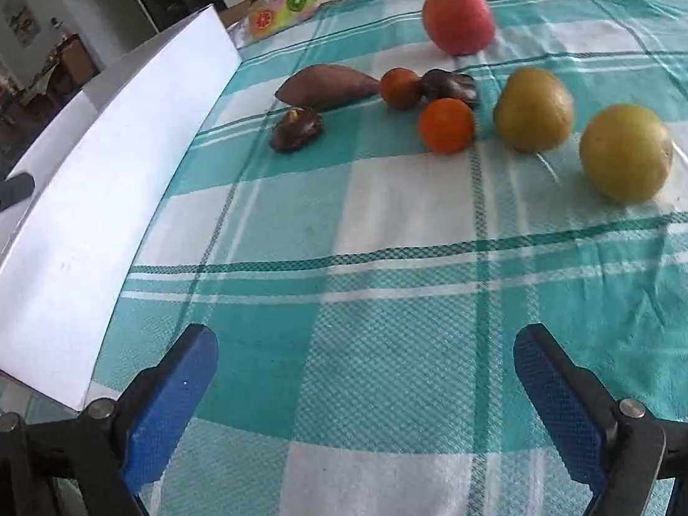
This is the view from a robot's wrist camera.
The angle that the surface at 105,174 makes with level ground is 87 deg.
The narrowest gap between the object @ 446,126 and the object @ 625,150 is 7.1 centimetres.
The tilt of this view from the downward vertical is 42 deg.
